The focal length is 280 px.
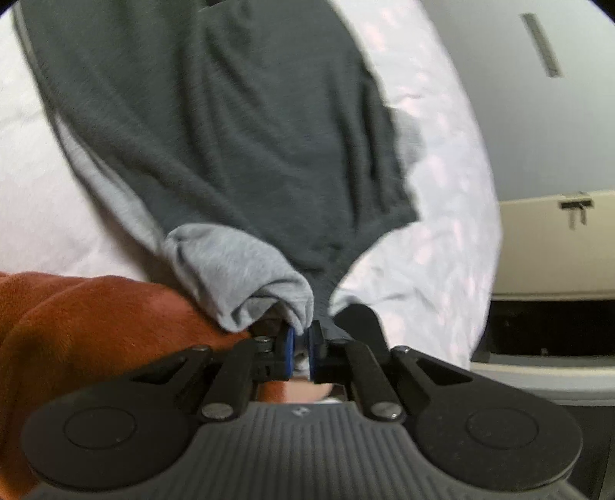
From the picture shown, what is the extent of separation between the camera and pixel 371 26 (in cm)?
41.6

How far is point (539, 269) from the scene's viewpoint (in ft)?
5.512

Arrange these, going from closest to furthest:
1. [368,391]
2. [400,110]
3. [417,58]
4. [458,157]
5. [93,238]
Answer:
[368,391] → [93,238] → [400,110] → [417,58] → [458,157]

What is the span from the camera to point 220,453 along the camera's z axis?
0.146 feet

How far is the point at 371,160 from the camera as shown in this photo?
35.2 cm

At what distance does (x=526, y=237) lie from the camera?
1.640 metres

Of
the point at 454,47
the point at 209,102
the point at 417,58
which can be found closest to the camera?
the point at 209,102

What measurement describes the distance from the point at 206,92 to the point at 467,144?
82.2cm

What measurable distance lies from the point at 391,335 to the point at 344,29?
48.6 centimetres

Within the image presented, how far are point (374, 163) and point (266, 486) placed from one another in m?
0.369

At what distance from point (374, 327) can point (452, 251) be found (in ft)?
1.119

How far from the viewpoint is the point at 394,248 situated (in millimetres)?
404

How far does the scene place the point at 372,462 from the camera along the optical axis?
43 millimetres

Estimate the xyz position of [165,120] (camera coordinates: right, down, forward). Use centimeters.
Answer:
(-11.2, -11.2, 19.6)

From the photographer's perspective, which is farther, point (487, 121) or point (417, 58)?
point (487, 121)

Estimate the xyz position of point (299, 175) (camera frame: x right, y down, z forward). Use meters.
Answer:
(-0.003, -0.085, 0.289)

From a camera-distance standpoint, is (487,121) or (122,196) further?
(487,121)

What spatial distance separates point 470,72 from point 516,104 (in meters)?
0.357

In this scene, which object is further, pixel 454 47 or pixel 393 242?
pixel 454 47

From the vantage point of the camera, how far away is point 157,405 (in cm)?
5.6

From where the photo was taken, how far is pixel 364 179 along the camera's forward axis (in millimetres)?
337

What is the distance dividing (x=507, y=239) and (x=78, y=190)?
2.349 metres

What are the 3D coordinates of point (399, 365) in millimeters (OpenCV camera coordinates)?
(30, 34, 82)
